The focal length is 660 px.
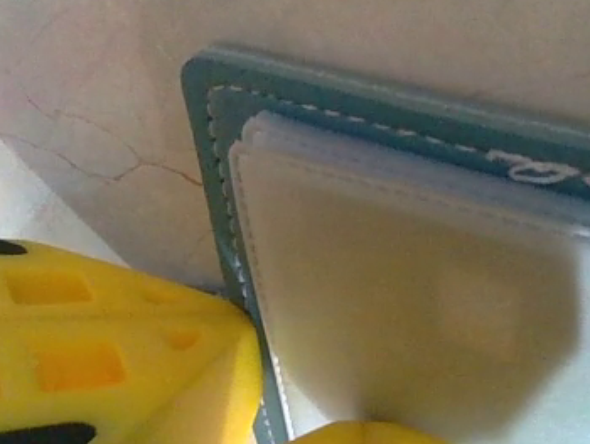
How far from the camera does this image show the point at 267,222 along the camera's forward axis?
80 millimetres

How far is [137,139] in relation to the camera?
0.321 ft

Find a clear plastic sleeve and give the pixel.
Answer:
(533, 340)

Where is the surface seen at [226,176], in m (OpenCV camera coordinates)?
(-0.008, -0.006, 0.084)

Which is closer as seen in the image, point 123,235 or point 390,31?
point 390,31

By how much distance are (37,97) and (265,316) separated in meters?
0.051

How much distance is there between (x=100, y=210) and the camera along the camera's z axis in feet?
0.381

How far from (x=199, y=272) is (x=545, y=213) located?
6.3 centimetres

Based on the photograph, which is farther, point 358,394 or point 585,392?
point 358,394

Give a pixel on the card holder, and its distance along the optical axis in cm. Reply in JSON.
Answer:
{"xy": [216, 122], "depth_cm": 8.1}

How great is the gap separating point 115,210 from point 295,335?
0.136ft

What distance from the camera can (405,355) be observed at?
7.9cm

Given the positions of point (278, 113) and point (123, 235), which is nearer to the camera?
point (278, 113)

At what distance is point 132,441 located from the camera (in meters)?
0.069

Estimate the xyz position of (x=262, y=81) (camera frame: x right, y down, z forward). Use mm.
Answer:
(-4, -15, 73)

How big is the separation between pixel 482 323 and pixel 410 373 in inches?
0.60

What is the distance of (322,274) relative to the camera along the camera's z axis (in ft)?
0.262

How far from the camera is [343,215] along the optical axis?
72 millimetres

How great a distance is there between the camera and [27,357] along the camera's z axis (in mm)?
76
